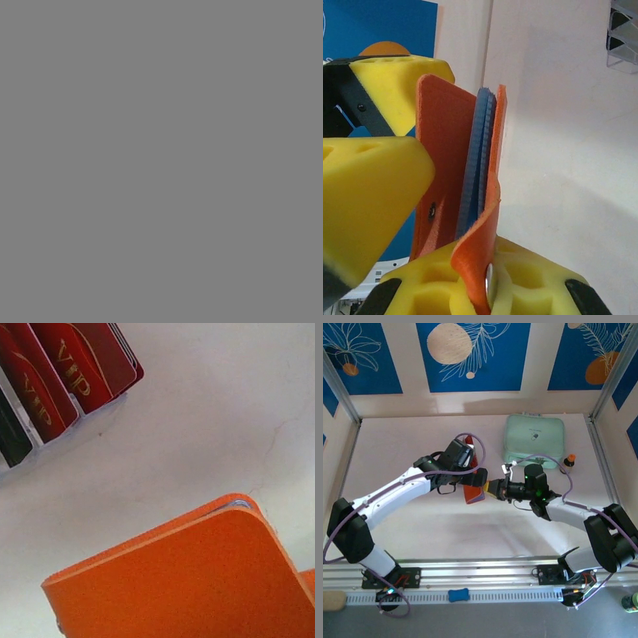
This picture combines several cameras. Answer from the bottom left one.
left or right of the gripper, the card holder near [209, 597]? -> Right
